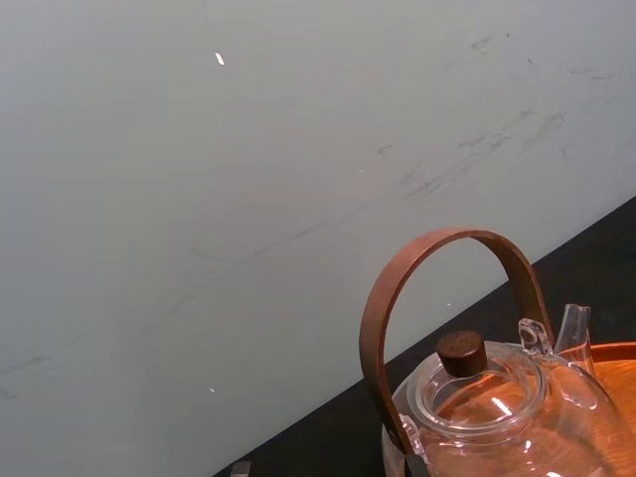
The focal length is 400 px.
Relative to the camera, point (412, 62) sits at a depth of 41.0 cm.
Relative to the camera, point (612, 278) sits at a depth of 39.8 cm.
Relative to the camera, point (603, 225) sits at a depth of 49.7 cm.
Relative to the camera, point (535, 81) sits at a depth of 45.1 cm.
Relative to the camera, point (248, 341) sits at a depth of 42.2 cm.
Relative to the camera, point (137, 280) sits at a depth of 38.3 cm.
